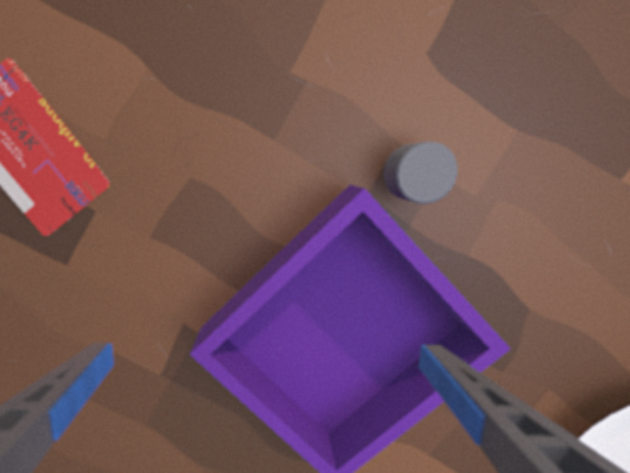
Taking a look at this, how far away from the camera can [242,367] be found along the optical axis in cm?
26.7

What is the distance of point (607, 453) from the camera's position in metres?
0.32

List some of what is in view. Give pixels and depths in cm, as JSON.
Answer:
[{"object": "cylinder", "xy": [420, 171], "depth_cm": 25.2}, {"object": "card", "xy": [27, 148], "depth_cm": 25.5}, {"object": "tray", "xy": [342, 336], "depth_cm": 29.0}]

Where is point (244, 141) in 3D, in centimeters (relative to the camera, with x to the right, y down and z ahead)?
(-4.3, -5.4, 26.9)

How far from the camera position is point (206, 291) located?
28.0cm

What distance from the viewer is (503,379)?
12.20 inches

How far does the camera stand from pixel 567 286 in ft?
0.99

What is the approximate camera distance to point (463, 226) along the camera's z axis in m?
0.29

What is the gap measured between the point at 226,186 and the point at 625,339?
270 mm

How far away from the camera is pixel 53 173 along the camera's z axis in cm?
25.8

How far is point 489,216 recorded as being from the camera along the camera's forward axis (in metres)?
0.29

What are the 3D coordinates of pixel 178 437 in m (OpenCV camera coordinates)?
(-0.095, 0.138, 0.293)
